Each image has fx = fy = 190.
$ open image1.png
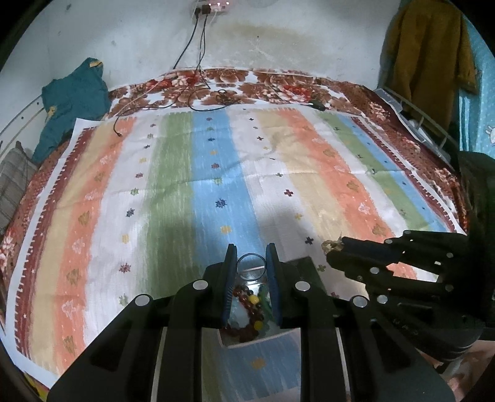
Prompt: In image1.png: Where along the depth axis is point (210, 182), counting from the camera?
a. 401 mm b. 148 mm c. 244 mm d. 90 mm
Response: a

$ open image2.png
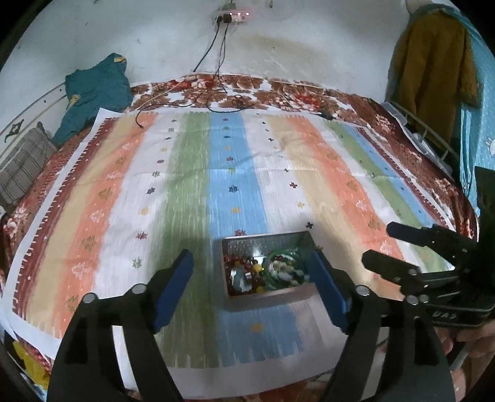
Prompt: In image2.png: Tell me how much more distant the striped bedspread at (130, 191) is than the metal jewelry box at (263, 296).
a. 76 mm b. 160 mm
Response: b

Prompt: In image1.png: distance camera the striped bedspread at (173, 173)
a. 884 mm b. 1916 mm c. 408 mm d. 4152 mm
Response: c

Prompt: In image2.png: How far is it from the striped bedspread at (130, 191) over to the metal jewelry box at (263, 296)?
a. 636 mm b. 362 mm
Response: b

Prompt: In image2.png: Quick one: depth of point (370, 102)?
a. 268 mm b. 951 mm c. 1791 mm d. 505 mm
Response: b

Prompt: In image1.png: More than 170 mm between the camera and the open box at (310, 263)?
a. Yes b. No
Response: a

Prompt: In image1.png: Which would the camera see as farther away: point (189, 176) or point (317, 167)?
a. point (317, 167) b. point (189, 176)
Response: a

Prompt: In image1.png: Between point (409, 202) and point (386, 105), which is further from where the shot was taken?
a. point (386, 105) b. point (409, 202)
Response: a

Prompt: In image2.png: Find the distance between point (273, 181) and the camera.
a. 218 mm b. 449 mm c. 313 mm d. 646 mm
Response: b

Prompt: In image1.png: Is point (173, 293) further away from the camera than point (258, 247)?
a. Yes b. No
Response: b

